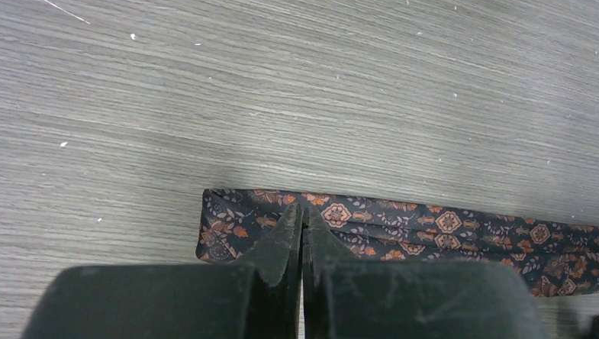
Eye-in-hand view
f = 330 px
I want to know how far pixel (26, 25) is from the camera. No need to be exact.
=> 181 mm.
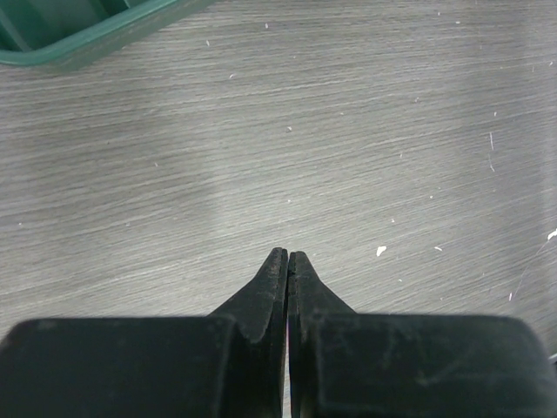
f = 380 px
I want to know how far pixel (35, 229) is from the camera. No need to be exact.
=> 226 mm.
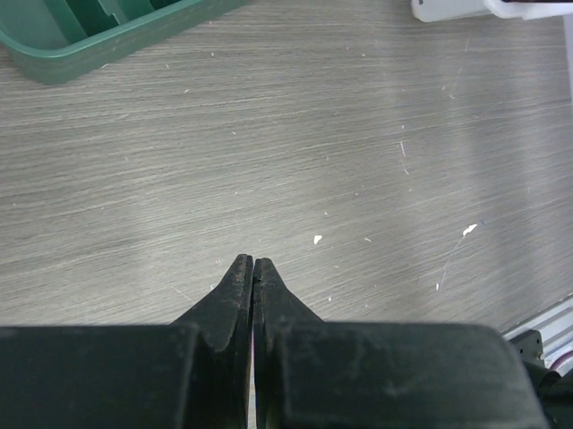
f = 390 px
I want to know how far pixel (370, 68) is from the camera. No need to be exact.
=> 419 mm.
